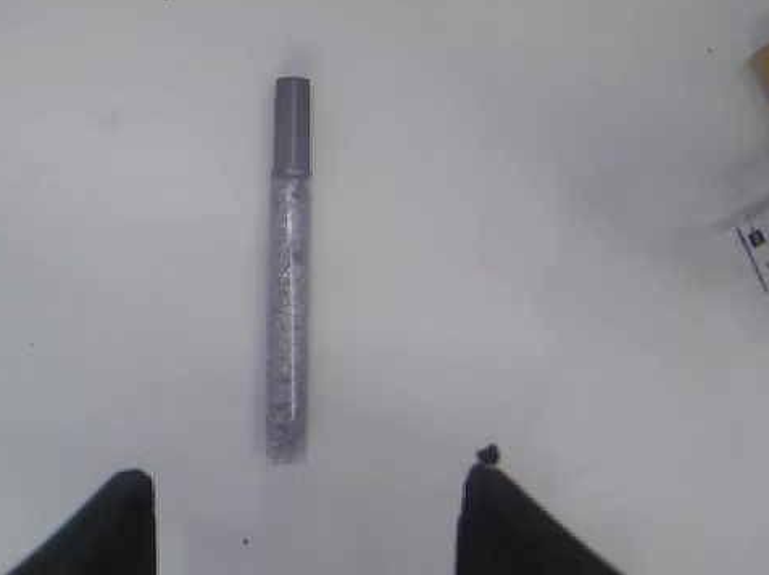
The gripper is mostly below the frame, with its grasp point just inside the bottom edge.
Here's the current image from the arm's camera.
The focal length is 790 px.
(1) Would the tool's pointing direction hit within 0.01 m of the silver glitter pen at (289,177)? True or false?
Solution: false
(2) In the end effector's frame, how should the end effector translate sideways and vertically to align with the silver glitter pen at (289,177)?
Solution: left 0.005 m / up 0.025 m
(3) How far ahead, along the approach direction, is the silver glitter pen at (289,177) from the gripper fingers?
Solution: approximately 0.162 m
